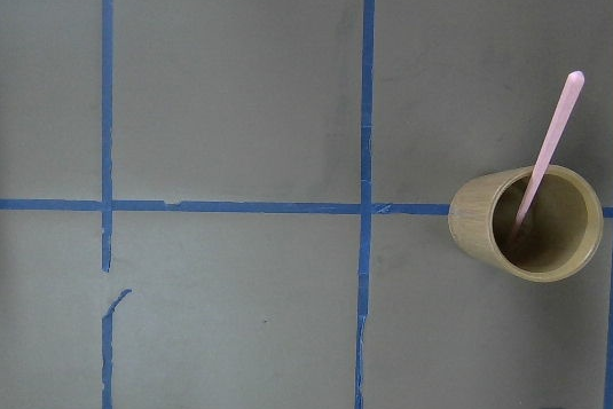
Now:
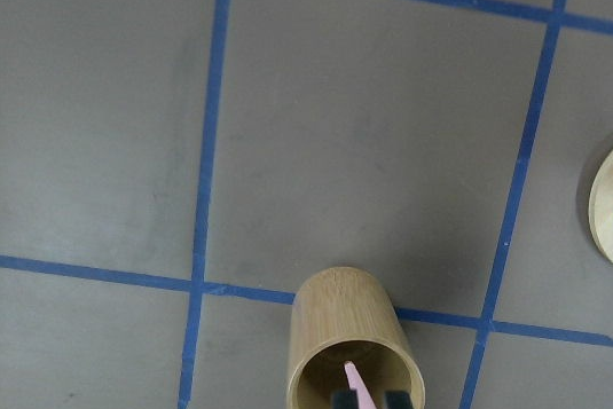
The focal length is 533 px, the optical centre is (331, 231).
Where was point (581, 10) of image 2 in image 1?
out of view
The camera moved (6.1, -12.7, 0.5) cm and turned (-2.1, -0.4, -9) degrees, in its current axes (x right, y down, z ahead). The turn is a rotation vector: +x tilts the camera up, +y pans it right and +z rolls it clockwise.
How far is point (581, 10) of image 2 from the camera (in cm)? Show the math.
In image 1: out of view, so can't triangulate
Depth by eye ~ 39.7 cm
